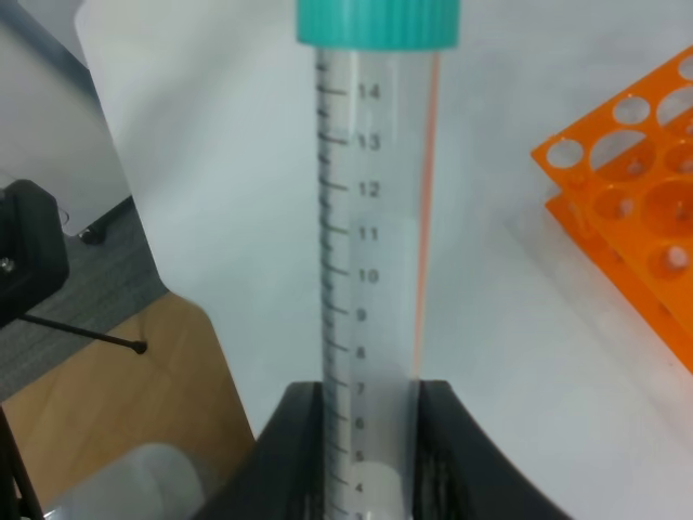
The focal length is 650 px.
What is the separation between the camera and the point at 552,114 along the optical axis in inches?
15.72

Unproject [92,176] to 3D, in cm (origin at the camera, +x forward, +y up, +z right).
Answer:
(145.3, 19.5, -55.6)

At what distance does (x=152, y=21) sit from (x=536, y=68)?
37.4 centimetres

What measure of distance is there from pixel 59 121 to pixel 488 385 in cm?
123.2

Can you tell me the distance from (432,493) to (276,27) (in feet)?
1.658

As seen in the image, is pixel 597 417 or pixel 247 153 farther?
pixel 247 153

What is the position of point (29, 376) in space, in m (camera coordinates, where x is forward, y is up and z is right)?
(1.424, -0.242, -0.679)

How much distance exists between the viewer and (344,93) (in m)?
0.084

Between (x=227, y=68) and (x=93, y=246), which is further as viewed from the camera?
(x=93, y=246)

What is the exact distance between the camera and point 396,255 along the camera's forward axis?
0.301 ft

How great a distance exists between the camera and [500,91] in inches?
16.58

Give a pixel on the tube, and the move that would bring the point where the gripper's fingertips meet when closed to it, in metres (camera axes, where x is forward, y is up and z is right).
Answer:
[374,217], offset (-0.030, 0.037, -0.001)

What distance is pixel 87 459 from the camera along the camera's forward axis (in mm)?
93

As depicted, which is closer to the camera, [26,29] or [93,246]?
[26,29]

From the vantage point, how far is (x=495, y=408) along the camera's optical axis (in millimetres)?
335

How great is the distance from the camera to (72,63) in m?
1.364

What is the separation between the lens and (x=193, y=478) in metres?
0.569

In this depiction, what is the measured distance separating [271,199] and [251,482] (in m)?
0.390
